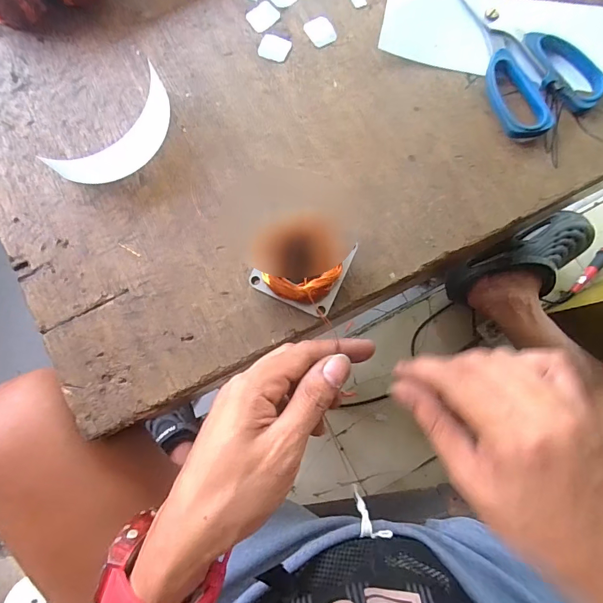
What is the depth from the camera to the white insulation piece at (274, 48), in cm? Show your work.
Edge pixels: (260, 42), (288, 54)
Real size across the line of sight ~ 2.6 cm
Size in pixels = sqrt((288 - 260)**2 + (54 - 42)**2) = 30 px
Focal length ~ 380 px
Distance = focal length * real size / size in pixels = 380 * 2.6 / 30 = 32.9 cm
